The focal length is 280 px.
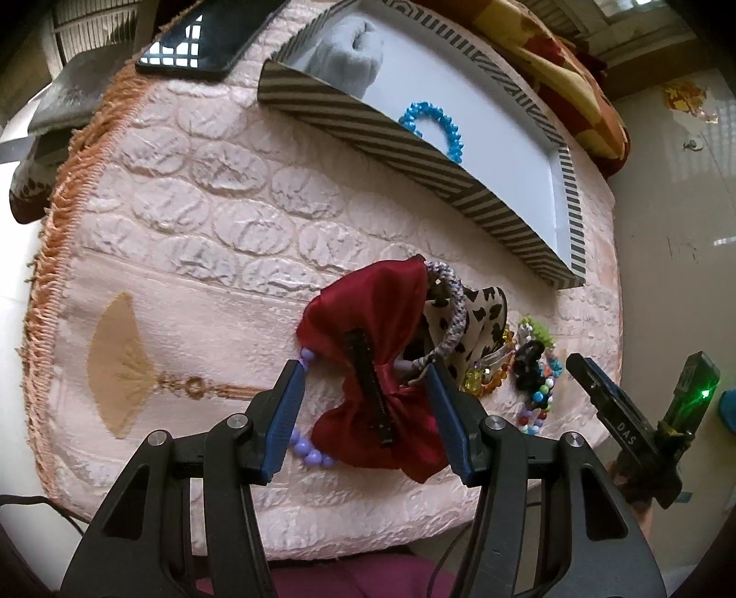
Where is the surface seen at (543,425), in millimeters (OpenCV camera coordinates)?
(191, 133, 238)

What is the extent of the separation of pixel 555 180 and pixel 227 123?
1.211 ft

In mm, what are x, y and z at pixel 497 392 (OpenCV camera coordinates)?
(104, 72, 197)

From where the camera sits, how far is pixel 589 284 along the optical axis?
328 mm

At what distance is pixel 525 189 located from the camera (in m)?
0.248

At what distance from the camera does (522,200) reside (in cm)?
24.1

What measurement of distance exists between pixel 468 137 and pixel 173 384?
0.280m

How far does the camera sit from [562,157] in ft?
0.910

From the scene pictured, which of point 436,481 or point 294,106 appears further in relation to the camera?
point 436,481

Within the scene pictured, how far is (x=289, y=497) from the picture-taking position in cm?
12.3

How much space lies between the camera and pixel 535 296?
0.237 meters

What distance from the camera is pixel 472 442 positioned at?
71 millimetres

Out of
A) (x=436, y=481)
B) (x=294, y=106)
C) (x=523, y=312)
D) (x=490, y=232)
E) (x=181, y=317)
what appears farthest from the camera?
(x=523, y=312)

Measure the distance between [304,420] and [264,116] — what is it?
17.0 cm

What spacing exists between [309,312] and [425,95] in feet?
0.693

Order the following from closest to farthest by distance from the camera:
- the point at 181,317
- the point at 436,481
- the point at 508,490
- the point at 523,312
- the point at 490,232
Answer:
the point at 508,490, the point at 181,317, the point at 436,481, the point at 490,232, the point at 523,312

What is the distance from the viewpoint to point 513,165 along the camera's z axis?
243 mm

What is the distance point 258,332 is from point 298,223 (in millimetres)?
60

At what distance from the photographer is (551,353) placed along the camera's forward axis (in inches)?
9.69

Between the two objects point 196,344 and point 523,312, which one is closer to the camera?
point 196,344

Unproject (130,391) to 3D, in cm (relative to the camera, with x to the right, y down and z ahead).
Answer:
(-10.8, 4.2, 9.3)

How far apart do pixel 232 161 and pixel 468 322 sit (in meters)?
0.143

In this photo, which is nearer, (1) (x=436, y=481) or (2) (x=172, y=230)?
(2) (x=172, y=230)
